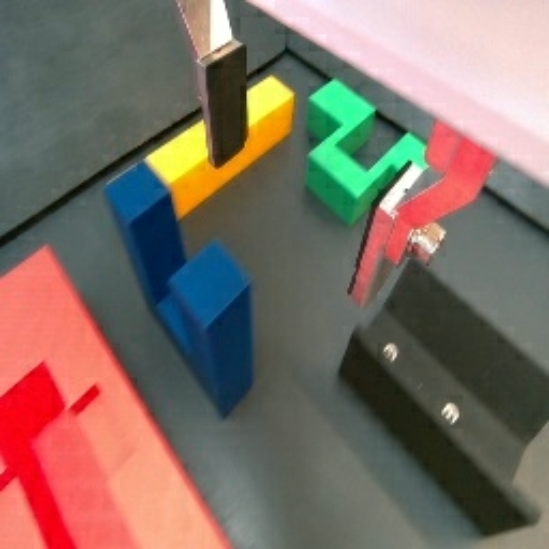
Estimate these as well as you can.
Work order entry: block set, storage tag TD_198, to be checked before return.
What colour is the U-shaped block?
The U-shaped block is blue.
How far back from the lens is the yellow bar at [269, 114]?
The yellow bar at [269, 114] sits about 350mm away.
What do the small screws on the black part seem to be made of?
They seem to be made of shiny metal.
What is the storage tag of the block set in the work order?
The storage tag is TD_198.
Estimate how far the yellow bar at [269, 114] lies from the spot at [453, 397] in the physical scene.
The distance is about 259mm.
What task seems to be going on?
Picking up or arranging puzzle blocks
